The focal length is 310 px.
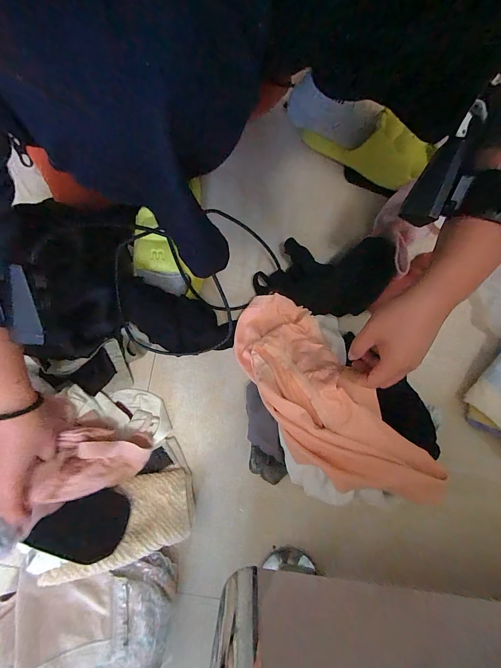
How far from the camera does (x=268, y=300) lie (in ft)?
1.51

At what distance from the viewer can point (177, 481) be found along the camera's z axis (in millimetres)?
396

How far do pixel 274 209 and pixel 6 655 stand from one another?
66.4cm

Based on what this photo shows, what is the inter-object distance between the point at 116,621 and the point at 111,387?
0.883 feet

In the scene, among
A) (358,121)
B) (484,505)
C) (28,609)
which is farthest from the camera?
(358,121)

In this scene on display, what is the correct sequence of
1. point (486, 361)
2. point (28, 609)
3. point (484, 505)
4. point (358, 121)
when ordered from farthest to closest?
point (358, 121), point (486, 361), point (484, 505), point (28, 609)

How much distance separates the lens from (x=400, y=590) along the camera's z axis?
0.37m

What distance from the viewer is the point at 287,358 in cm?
41.6

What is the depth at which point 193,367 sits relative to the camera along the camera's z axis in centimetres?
46.3

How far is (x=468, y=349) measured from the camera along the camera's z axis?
485mm

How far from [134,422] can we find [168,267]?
0.23 meters

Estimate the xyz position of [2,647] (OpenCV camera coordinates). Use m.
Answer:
(-0.273, 0.345, 0.325)

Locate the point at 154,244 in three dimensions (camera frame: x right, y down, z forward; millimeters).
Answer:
(-135, -124, 441)

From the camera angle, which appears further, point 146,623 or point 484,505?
point 484,505

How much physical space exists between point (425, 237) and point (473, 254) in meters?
0.27

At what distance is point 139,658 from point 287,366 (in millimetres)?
362

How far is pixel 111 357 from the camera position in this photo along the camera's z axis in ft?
1.46

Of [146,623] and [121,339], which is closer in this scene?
[146,623]

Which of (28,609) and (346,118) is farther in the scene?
(346,118)

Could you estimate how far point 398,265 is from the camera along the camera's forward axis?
1.506 feet

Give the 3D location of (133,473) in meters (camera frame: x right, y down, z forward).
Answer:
(-0.149, 0.179, 0.384)

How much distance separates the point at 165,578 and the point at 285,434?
22.7cm

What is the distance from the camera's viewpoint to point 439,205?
280 millimetres
